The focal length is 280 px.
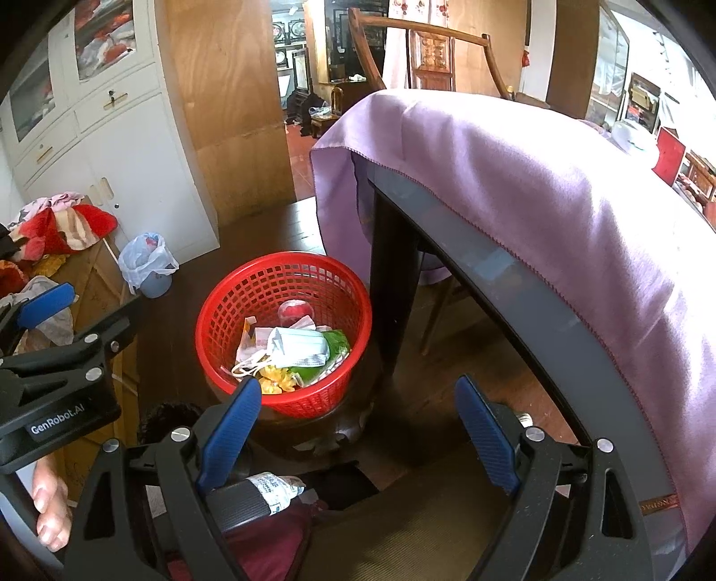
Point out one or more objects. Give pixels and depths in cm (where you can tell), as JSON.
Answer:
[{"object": "blue face mask", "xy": [298, 347], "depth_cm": 28.1}, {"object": "white bag", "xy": [150, 264], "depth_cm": 89.5}, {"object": "red mesh basket", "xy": [251, 286]}, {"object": "purple cloth", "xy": [537, 201], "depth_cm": 13.6}]

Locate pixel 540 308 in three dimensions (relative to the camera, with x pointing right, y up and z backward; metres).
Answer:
(0.123, -0.003, -0.159)

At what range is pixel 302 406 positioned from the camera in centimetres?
27.9

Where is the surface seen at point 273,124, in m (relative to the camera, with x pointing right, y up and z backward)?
(-0.484, 1.008, -1.251)

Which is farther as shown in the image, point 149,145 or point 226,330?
point 149,145

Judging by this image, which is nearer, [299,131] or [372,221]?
[372,221]

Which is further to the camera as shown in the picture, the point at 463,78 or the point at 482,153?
the point at 463,78

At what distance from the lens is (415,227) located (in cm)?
27.7

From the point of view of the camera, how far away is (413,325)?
95.3 centimetres

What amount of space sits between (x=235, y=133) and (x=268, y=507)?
5.265 feet

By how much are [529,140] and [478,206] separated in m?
0.070

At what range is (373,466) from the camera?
0.673m

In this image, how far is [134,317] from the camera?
0.346 feet

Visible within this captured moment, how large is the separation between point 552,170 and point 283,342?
272mm

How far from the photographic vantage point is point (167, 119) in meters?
0.692

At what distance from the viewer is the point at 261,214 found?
1439mm

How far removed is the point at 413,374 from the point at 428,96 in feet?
2.522

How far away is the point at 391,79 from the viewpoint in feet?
4.426
